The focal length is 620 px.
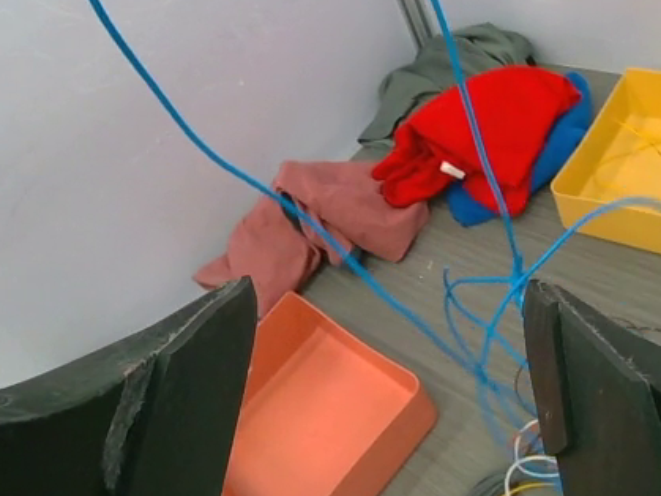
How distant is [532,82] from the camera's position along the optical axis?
0.690 metres

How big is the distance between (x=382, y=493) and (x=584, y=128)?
444 mm

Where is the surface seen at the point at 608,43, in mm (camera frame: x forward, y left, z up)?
(738, -351, 259)

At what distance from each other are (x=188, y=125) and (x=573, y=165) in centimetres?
46.9

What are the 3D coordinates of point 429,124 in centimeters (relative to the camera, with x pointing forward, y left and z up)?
(68.3, -11.2, 13.9)

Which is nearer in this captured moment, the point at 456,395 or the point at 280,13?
the point at 456,395

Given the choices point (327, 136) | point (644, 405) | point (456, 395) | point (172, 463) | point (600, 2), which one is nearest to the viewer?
point (644, 405)

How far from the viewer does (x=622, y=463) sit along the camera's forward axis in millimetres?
88

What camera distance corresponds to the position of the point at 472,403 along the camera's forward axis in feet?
1.821

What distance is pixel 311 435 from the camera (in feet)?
2.004

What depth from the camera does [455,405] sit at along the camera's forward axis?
56.1 cm

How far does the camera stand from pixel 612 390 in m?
0.092

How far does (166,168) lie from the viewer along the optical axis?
0.798 metres

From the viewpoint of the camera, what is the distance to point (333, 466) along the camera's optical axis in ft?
1.891

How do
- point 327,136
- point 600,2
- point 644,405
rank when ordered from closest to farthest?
1. point 644,405
2. point 600,2
3. point 327,136

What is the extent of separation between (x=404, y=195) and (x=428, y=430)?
281 millimetres

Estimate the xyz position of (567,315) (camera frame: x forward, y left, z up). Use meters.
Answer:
(0.119, -0.047, -0.013)

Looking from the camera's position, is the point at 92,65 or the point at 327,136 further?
the point at 327,136

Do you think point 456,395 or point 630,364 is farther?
point 456,395

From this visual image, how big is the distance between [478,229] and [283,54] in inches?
14.52

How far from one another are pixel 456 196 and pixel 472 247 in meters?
0.068

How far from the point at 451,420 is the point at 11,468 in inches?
20.77

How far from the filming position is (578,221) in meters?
0.609
